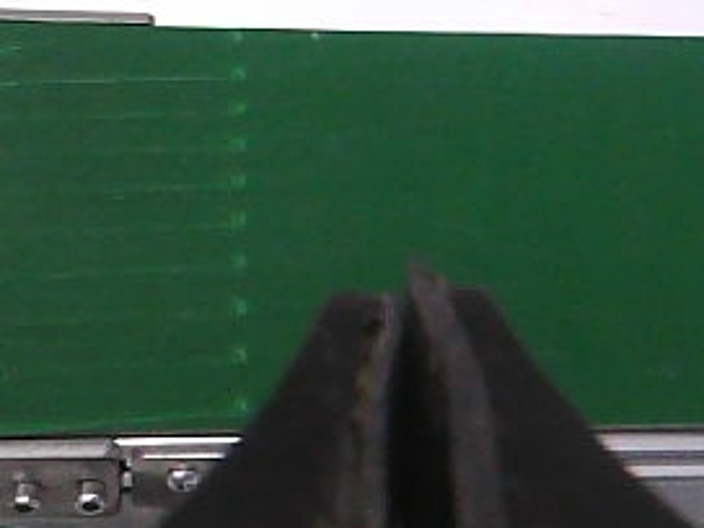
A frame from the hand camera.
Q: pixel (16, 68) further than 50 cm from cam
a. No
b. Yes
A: a
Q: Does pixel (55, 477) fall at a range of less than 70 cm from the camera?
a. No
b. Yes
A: b
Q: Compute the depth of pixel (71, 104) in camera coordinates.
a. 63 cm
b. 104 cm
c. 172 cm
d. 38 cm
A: d
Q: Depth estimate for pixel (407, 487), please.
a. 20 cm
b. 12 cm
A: b
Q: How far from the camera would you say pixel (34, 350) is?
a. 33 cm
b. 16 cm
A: a
